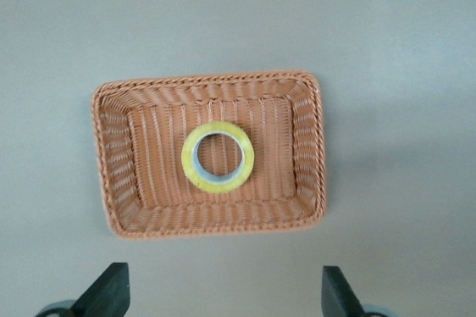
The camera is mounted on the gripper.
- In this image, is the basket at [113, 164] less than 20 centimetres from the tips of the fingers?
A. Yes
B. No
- B
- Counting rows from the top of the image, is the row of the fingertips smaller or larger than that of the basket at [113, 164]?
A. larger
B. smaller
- A
